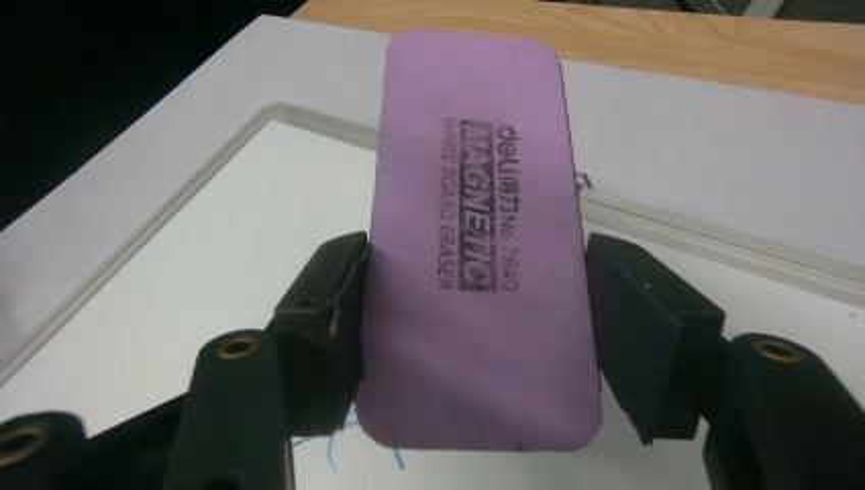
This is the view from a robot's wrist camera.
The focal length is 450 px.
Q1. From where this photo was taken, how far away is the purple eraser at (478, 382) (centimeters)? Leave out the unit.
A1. 8.6

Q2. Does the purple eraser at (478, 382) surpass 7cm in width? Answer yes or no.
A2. No

